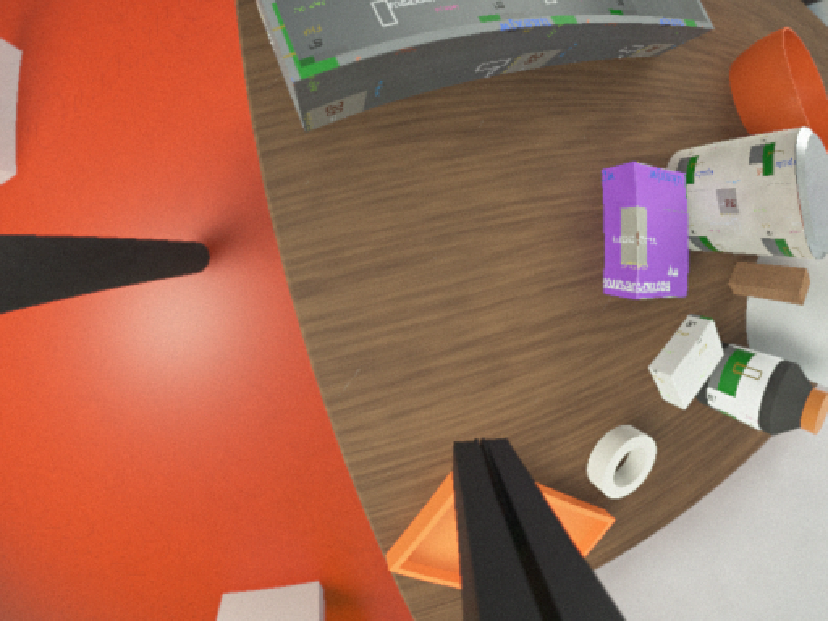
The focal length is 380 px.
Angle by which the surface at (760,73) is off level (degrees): 81
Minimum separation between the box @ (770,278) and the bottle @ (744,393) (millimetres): 42
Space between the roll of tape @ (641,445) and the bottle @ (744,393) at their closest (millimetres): 68
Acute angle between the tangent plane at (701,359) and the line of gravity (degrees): 90
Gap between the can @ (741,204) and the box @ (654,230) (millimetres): 6
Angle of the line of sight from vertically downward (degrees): 14
